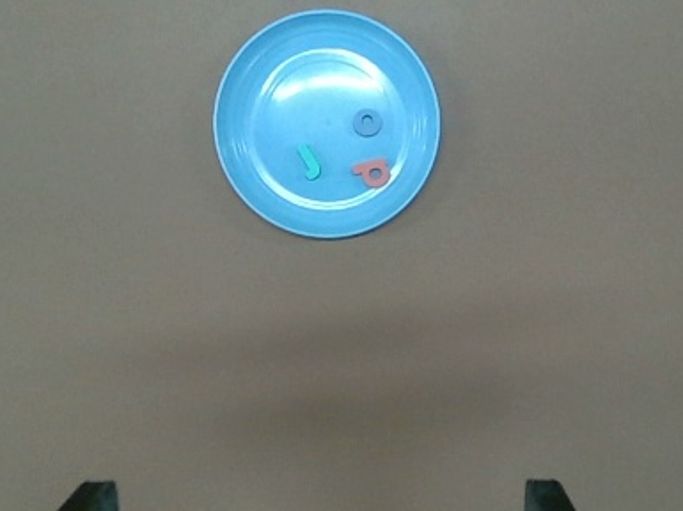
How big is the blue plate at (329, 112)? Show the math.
True size ≈ 19.8 cm
Edge pixels: (247, 43), (407, 204)
Size in pixels = √((407 − 247)² + (204 − 43)²) = 227 px
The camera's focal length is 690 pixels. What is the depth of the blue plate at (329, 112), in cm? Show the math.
Distance from the camera = focal length × true size ÷ size in pixels = 690 × 19.8 ÷ 227 = 60.2 cm
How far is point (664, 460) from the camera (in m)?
0.675
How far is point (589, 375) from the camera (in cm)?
66.2
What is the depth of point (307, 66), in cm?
61.2
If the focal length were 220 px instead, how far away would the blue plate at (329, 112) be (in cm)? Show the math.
Distance from the camera = focal length × true size ÷ size in pixels = 220 × 19.8 ÷ 227 = 19.2 cm
